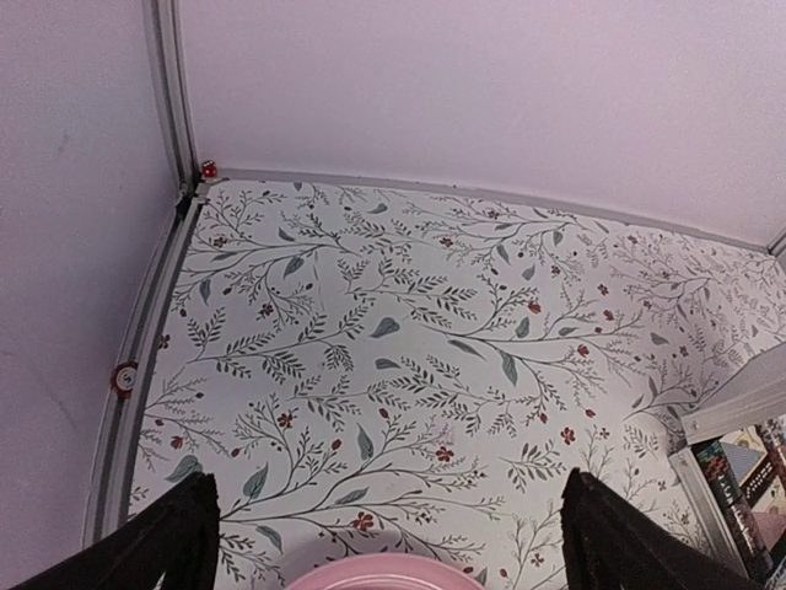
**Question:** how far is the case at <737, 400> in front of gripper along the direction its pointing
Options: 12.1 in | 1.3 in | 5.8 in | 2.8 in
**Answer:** 5.8 in

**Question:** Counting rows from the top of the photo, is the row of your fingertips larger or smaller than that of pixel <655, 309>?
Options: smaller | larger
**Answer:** larger

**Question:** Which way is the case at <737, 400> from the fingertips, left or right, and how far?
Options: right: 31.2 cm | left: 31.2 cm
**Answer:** right: 31.2 cm

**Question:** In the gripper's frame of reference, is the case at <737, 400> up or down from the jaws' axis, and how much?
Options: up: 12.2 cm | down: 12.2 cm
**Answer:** down: 12.2 cm

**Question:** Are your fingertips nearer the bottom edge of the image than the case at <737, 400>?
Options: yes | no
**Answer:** yes

